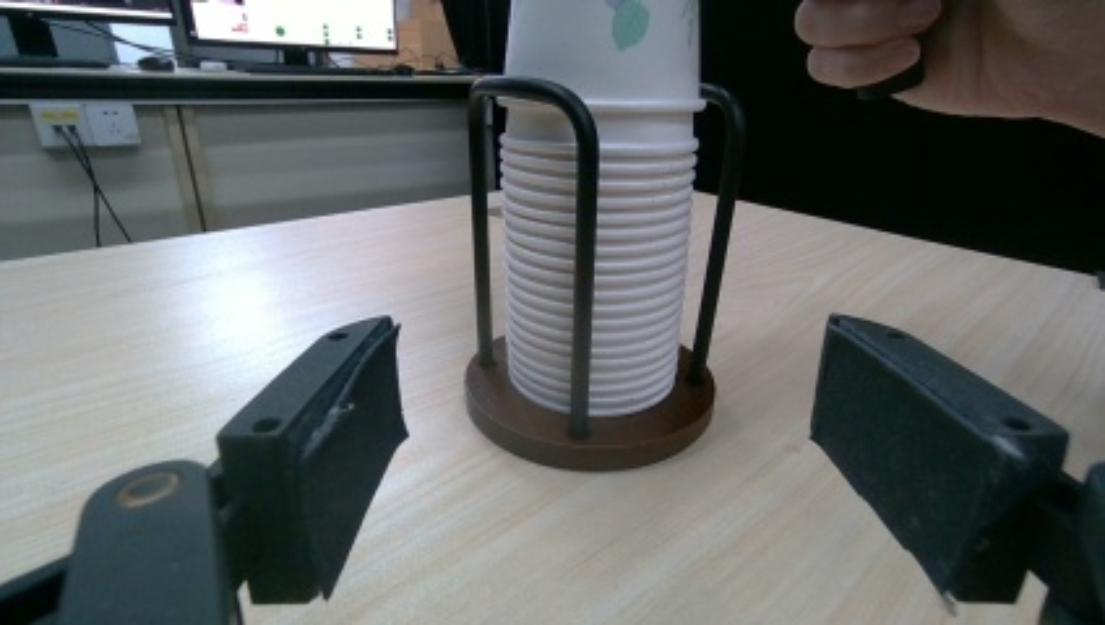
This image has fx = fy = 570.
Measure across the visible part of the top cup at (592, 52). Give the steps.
Actual span ≈ 6.3 cm
Opposite edges: (506, 52), (697, 52)
Span in pixels = 697 − 506 = 191 px
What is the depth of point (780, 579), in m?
0.165
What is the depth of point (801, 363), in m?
0.288
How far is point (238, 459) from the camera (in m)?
0.058
